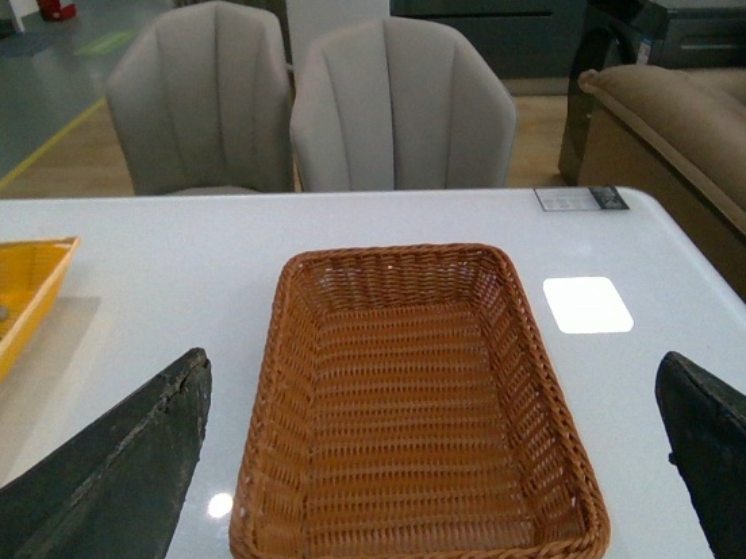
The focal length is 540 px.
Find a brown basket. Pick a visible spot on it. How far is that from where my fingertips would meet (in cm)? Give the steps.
Where the fingertips would meet: at (431, 365), depth: about 10.0 cm
Brown basket: at (389, 253), depth: about 59.2 cm
Ahead = object depth - fingertip depth = 59.2 - 10.0 = 49.2 cm
Right of the fingertips: about -0.7 cm
Down from the fingertips: about -1.4 cm
Straight-line distance = sqrt(ahead^2 + right^2 + down^2) = sqrt(49.2^2 + (-0.7)^2 + (-1.4)^2) = 49.2 cm
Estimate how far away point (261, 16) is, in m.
1.22
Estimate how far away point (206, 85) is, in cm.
132.2
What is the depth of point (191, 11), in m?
1.27
